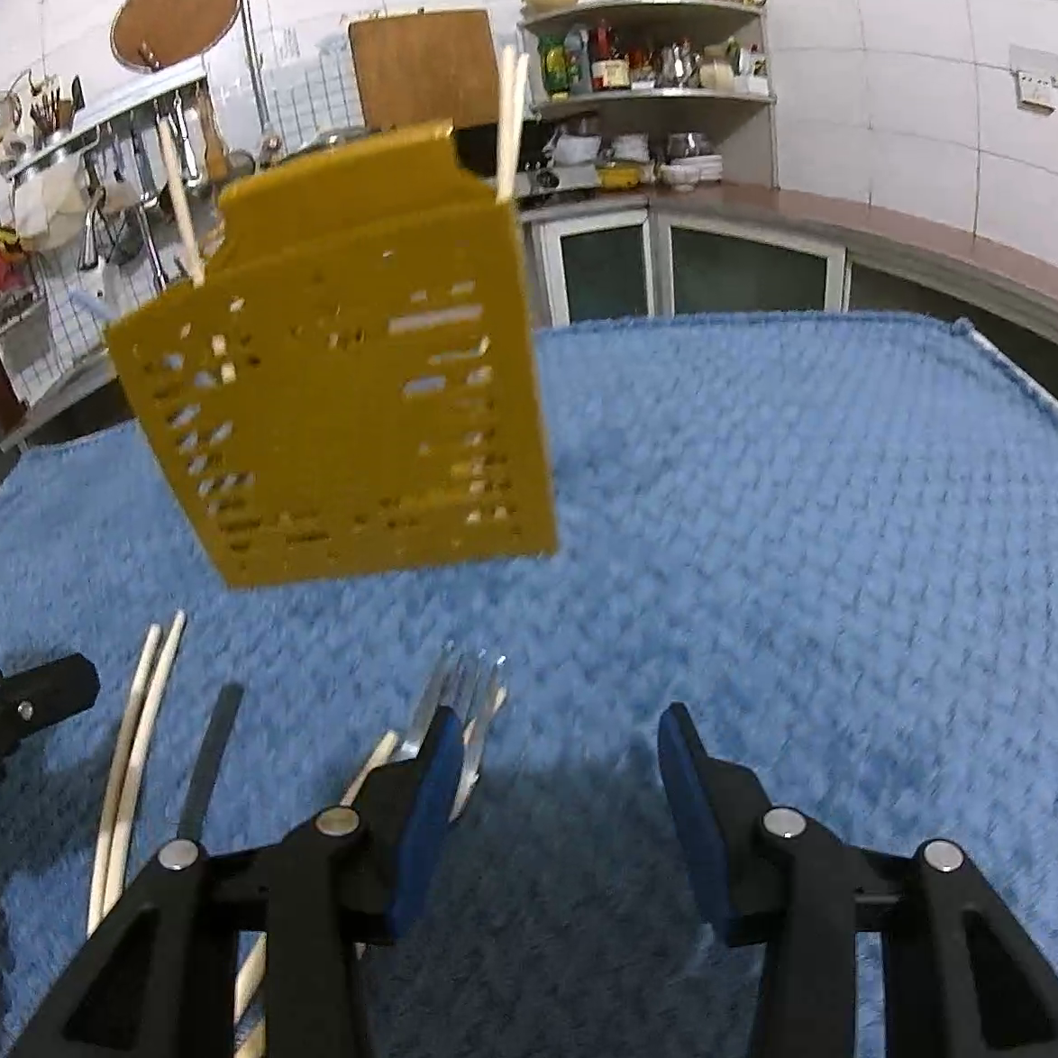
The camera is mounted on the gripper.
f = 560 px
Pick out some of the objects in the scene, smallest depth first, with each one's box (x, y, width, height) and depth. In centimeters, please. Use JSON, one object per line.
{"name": "hanging kitchen utensil", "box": [105, 124, 452, 462], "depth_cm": 16.3}
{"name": "kitchen cabinet", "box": [657, 214, 188, 101], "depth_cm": 111.0}
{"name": "kitchen cabinet", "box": [538, 209, 116, 116], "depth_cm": 117.5}

